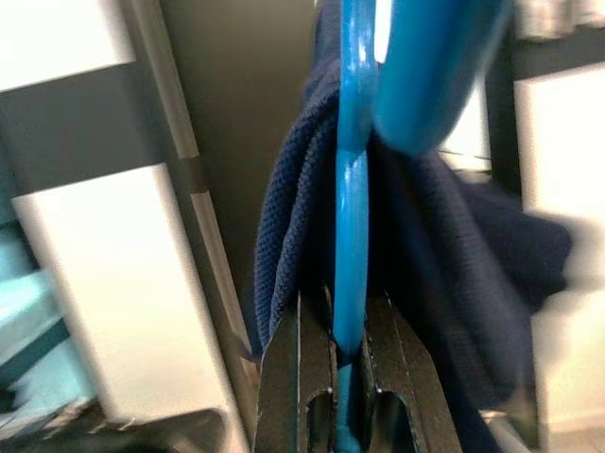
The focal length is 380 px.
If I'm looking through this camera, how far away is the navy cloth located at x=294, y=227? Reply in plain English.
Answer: In this image, the depth of the navy cloth located at x=294, y=227 is roughly 3.2 in.
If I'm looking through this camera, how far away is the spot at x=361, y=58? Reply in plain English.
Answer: In this image, the depth of the spot at x=361, y=58 is roughly 2.6 in.
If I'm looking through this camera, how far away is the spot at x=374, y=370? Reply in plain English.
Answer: In this image, the depth of the spot at x=374, y=370 is roughly 2.6 in.
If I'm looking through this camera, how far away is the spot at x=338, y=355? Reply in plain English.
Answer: In this image, the depth of the spot at x=338, y=355 is roughly 2.8 in.
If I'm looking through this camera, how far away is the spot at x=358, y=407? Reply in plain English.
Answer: In this image, the depth of the spot at x=358, y=407 is roughly 2.9 in.
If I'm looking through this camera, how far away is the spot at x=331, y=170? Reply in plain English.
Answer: In this image, the depth of the spot at x=331, y=170 is roughly 3.1 in.
